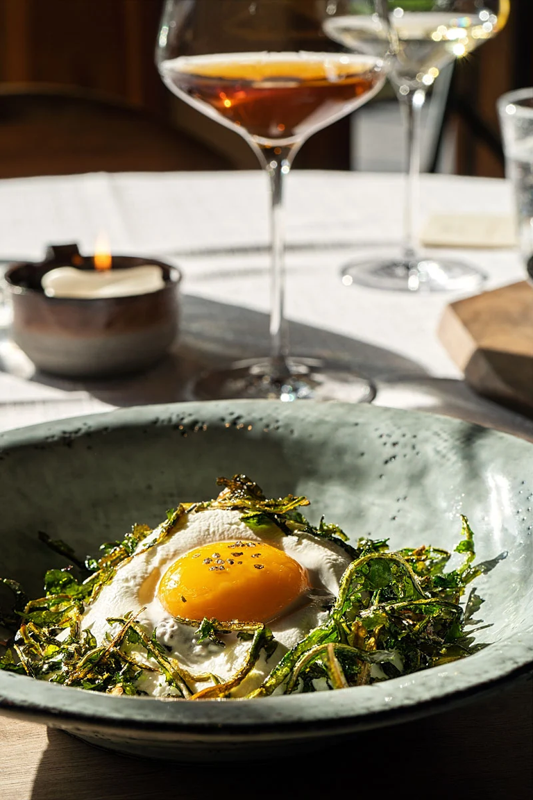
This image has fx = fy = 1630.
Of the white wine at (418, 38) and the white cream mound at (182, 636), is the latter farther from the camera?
no
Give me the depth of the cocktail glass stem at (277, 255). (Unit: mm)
689
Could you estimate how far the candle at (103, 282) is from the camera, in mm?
688
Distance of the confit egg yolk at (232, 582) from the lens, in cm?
47.1
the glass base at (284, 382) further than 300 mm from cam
yes
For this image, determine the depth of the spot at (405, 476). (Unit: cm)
52.8
